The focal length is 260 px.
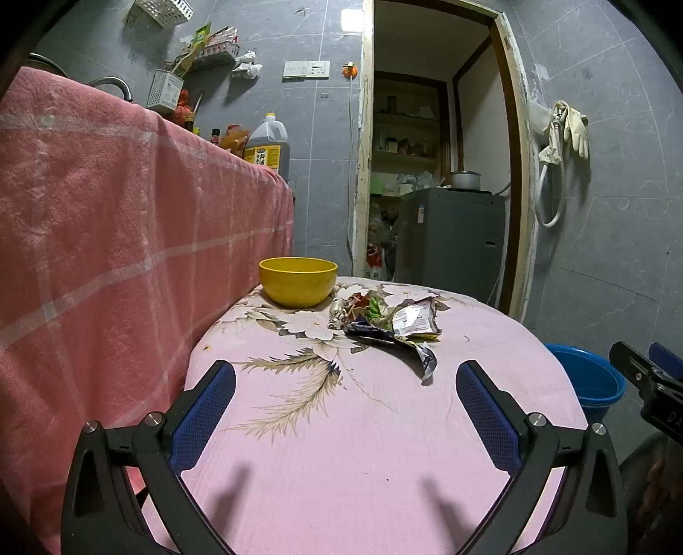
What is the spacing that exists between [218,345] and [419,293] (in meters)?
0.341

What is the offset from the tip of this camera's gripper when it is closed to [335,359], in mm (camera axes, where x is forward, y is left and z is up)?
(124, 7, -37)

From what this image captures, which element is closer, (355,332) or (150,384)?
(150,384)

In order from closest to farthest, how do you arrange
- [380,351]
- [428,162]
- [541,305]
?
[380,351]
[541,305]
[428,162]

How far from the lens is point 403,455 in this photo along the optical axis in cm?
14.6

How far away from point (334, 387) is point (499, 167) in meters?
1.615

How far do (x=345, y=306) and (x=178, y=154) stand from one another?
28.0 cm

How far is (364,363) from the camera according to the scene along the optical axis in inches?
9.73

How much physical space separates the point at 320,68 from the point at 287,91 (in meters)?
0.153

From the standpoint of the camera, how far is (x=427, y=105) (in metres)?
1.815

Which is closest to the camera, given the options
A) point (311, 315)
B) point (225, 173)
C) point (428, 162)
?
point (225, 173)

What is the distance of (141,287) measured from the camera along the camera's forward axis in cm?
16.1

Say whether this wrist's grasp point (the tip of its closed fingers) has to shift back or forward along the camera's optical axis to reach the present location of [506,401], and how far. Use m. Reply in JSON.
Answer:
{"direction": "back", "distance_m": 0.060}

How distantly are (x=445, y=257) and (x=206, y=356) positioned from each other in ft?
4.000

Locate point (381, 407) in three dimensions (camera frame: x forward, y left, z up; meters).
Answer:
(0.193, -0.031, -0.096)

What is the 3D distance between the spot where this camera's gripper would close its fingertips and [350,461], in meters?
0.077

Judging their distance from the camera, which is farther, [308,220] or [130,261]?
[308,220]

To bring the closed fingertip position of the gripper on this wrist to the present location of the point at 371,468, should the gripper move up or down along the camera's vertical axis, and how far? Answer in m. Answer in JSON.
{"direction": "down", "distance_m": 0.079}

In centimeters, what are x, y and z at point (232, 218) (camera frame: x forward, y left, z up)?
(35.2, 16.2, 10.2)

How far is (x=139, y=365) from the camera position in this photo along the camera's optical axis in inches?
6.09

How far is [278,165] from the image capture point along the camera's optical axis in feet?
2.180

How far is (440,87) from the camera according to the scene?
171.2cm

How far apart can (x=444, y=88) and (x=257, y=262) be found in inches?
93.11

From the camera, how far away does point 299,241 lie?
2.838 ft

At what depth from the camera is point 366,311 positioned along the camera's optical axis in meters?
0.344

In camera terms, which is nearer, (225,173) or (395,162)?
(225,173)

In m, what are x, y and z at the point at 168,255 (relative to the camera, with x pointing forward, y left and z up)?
(0.211, 0.168, 0.032)
